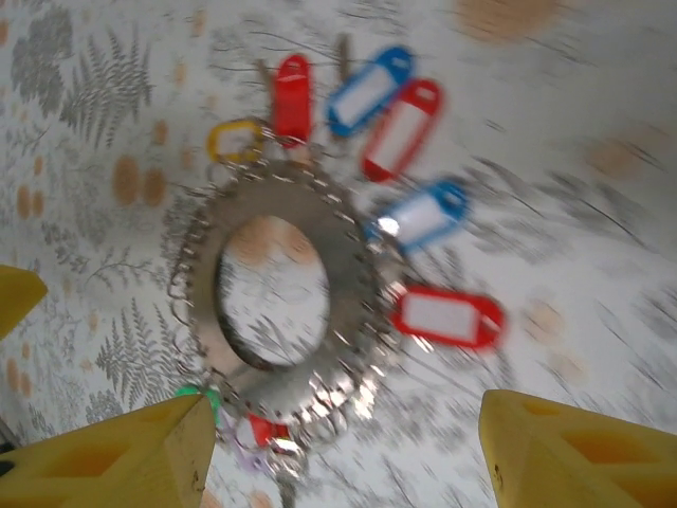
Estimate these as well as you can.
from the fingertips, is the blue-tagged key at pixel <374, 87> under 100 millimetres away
no
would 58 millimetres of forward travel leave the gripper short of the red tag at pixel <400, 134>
yes
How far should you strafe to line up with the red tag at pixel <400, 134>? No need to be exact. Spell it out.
right twenty-six millimetres
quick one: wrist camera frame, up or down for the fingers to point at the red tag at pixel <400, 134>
up
